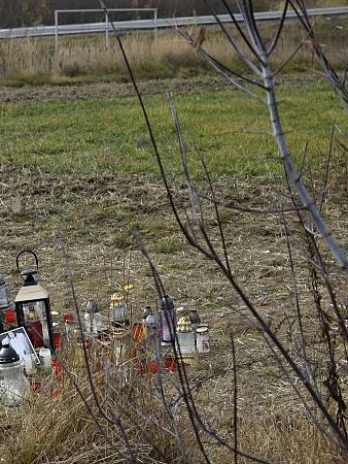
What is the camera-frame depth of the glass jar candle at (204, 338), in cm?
1006.2
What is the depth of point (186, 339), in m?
10.09
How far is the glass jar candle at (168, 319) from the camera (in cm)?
977.0
